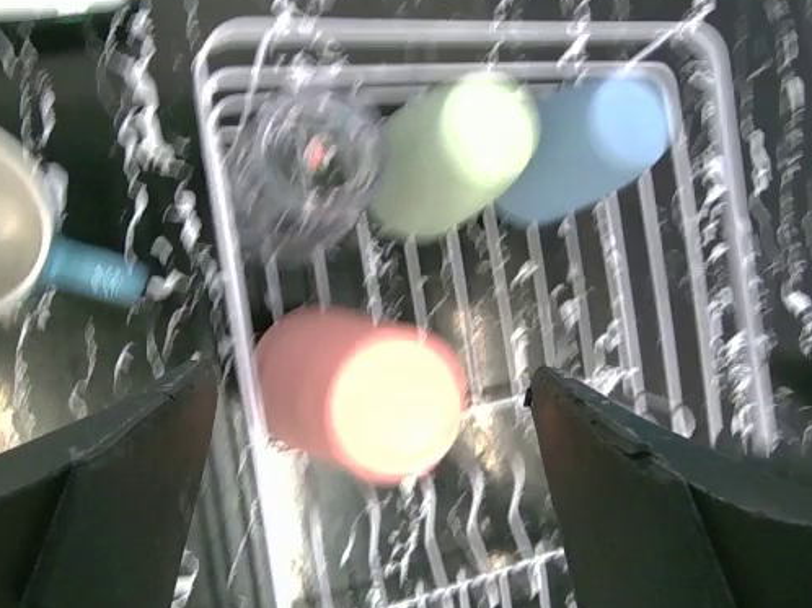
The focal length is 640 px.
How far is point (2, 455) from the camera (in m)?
0.09
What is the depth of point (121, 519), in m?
0.10
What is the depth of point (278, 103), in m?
0.29
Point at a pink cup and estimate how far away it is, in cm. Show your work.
Position in the image: (366, 395)
Edge pixels: (338, 465), (374, 324)
Size in pixels = sqrt((374 - 338)**2 + (465 - 324)**2) = 146 px
True size ~ 5.9 cm
Distance = focal length * true size / size in pixels = 640 * 5.9 / 146 = 25.9 cm
